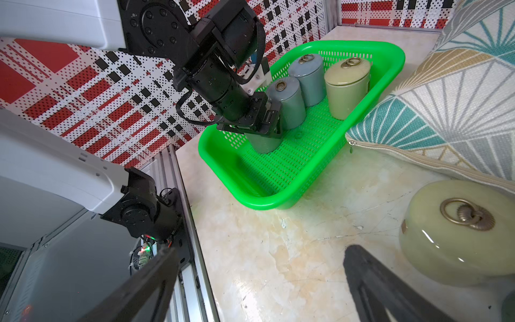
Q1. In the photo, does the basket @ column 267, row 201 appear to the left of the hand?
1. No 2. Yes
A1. 1.

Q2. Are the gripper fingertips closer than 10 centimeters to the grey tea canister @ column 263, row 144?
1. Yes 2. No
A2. 2.

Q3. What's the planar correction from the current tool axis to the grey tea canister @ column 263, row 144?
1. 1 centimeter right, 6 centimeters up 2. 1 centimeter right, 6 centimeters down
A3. 2.

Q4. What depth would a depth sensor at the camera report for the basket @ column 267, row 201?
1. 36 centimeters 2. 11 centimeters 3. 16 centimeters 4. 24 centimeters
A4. 4.

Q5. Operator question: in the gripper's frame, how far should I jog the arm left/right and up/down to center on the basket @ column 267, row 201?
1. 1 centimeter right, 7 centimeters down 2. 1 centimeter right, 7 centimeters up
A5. 1.

